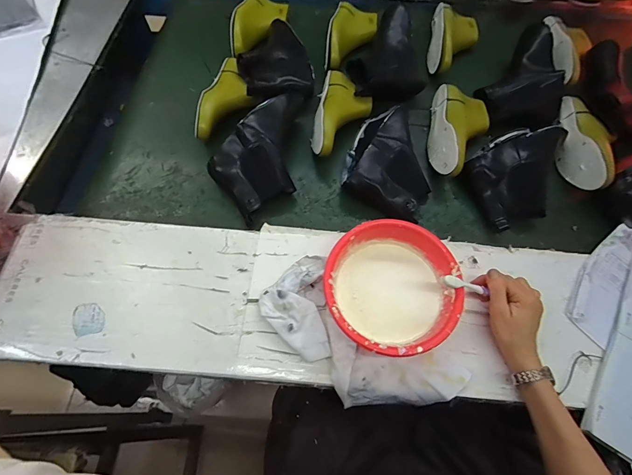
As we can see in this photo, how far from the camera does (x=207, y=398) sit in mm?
748

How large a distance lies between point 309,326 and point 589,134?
2.128 ft

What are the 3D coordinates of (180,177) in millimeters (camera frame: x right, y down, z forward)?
(-271, -120, 673)

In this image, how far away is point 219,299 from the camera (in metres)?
0.524

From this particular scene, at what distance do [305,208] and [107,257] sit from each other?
0.346 m

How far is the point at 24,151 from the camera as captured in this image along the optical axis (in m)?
0.656

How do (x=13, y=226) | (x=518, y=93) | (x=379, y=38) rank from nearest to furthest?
(x=13, y=226)
(x=518, y=93)
(x=379, y=38)

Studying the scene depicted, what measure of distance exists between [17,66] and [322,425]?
965mm

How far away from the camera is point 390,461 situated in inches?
18.60

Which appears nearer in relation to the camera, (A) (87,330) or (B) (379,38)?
(A) (87,330)

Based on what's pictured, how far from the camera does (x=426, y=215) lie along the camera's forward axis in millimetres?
623

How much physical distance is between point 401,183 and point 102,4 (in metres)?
0.908

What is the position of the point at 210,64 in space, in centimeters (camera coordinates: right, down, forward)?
(-24.7, -40.6, 78.6)

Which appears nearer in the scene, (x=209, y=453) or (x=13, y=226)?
(x=13, y=226)

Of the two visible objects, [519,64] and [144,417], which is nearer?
[519,64]

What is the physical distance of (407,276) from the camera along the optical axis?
1.683ft

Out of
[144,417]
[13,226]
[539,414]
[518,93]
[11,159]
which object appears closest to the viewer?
[539,414]

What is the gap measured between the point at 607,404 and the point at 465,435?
20.1 centimetres

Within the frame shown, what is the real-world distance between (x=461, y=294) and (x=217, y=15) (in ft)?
3.050

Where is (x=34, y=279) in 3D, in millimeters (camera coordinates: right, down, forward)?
(-448, 67, 535)

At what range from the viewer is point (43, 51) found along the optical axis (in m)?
0.773

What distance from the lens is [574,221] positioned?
614 mm

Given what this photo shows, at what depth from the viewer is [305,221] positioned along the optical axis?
0.628 meters
